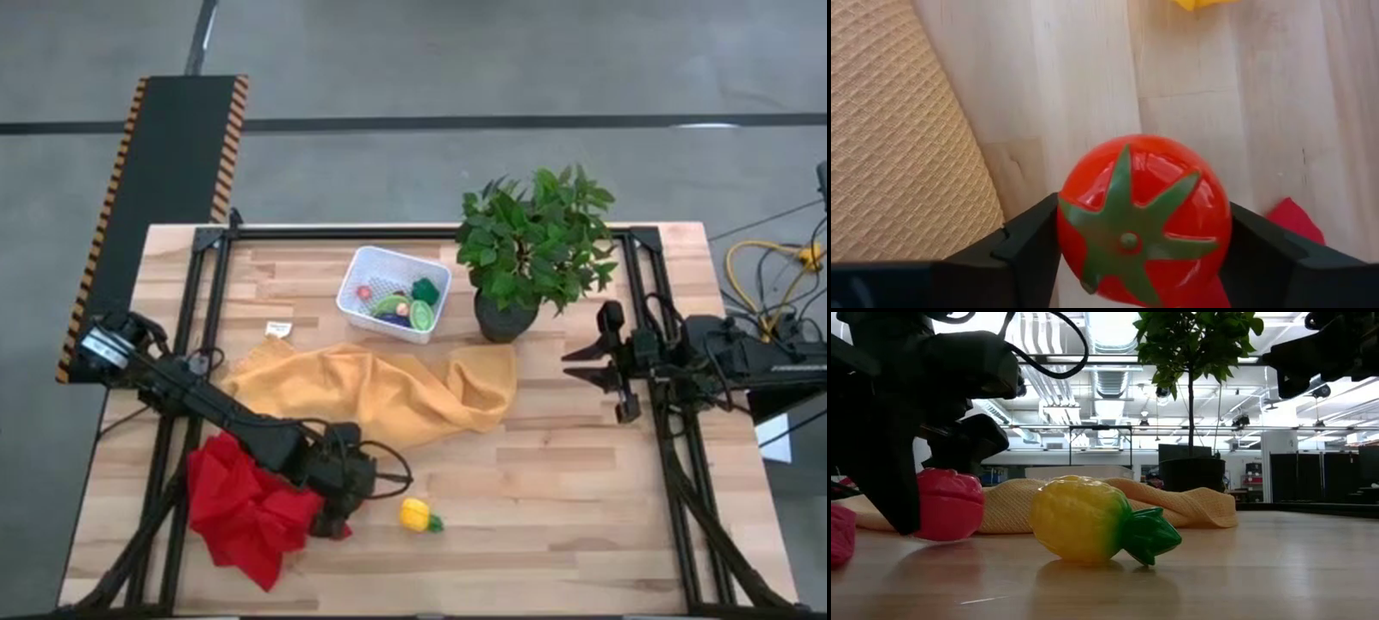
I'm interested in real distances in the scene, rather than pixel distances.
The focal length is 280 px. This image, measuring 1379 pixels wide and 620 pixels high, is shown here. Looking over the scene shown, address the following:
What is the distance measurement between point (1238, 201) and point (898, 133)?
0.511 feet

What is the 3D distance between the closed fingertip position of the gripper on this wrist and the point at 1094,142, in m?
0.04

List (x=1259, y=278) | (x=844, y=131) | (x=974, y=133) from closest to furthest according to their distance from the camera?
(x=1259, y=278), (x=844, y=131), (x=974, y=133)

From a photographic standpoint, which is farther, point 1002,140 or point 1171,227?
point 1002,140

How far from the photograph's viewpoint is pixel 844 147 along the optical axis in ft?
0.31

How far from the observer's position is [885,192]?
3.85 inches

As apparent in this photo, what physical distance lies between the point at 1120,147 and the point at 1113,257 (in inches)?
1.21

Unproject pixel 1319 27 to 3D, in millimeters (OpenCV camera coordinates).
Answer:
(120, -73, 155)

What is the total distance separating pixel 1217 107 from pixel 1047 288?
118 millimetres

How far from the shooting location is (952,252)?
107 mm

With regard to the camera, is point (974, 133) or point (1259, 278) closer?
point (1259, 278)

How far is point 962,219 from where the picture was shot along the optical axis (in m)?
0.11

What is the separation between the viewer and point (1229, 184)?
14.2 centimetres

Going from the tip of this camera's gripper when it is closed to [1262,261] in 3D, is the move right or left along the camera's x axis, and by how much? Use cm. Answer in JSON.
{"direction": "right", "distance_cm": 2.9}

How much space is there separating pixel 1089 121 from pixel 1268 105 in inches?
3.77

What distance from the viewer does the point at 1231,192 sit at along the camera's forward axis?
5.58 inches

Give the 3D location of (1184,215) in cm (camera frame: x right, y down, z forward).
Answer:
(2.0, 1.5, 7.3)

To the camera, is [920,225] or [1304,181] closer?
[920,225]

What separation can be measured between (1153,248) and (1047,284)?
3.6 cm

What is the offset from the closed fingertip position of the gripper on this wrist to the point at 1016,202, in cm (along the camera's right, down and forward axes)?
(-5.3, 0.3, 2.3)

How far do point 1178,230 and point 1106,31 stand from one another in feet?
0.37

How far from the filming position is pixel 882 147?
0.10 m

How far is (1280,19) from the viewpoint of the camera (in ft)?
0.50

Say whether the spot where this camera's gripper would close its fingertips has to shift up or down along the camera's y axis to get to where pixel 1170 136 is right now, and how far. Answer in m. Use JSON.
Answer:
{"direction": "up", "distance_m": 0.029}

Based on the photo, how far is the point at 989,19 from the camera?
14.1 centimetres

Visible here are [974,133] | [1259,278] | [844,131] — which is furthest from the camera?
[974,133]

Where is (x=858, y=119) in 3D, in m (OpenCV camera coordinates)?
(-0.090, -0.014, 0.100)
